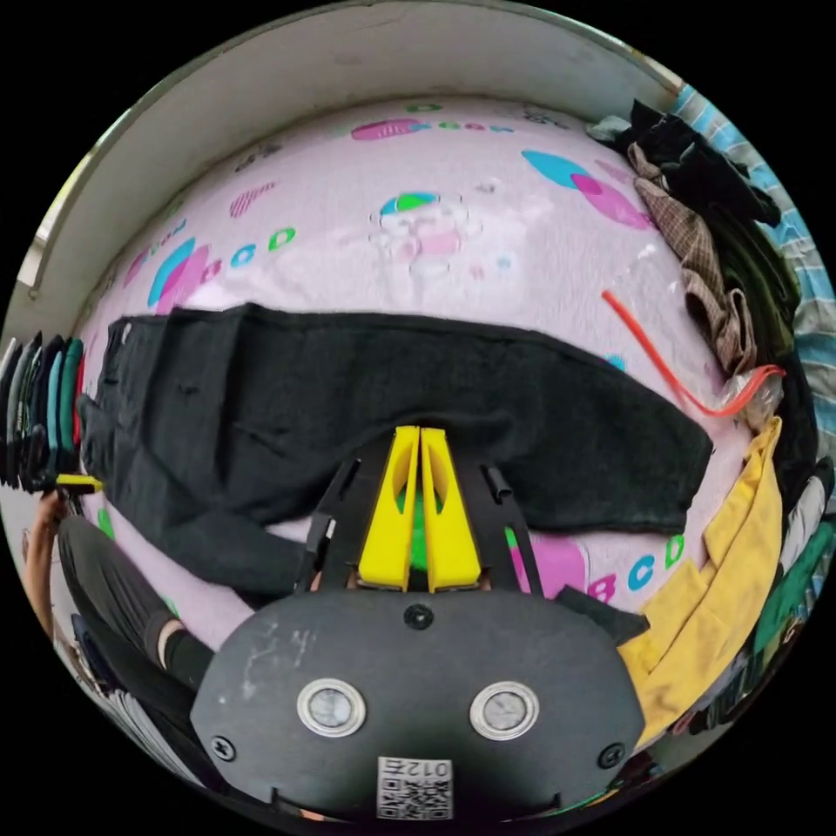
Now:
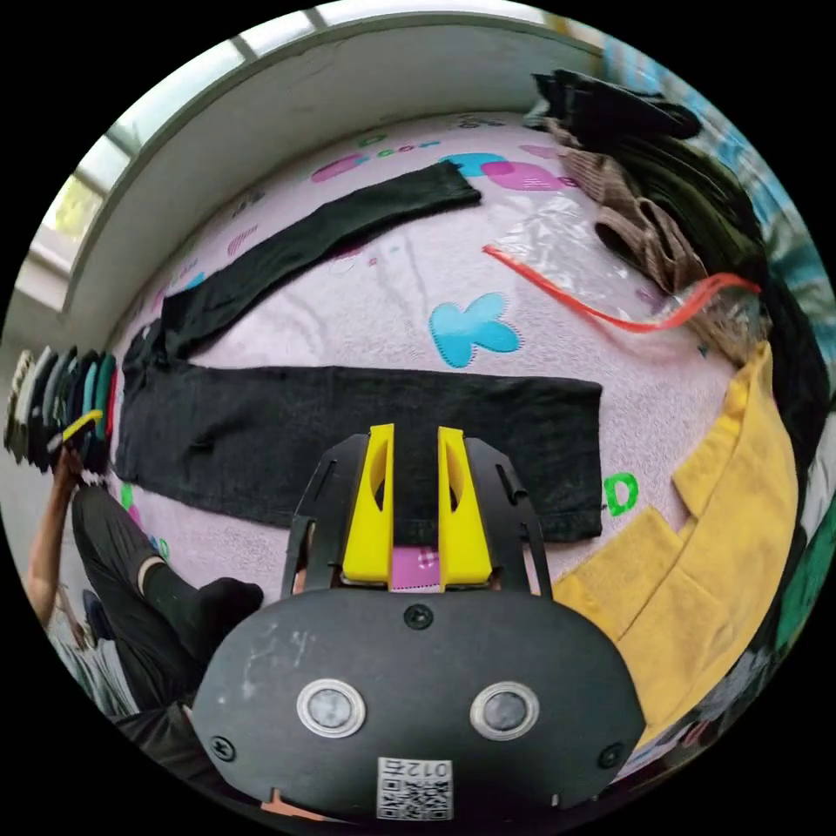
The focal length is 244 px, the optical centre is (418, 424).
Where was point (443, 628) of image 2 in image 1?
on the gripper
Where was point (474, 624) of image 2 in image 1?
on the gripper
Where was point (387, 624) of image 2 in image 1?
on the gripper
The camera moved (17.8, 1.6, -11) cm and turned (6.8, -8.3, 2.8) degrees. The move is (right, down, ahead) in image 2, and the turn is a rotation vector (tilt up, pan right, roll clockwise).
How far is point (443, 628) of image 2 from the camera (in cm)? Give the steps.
Match in image 1: it moves with the camera, so can't triangulate
Estimated depth ≈ 4.1 cm
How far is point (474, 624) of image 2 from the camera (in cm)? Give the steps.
Match in image 1: it moves with the camera, so can't triangulate
Estimated depth ≈ 4.2 cm
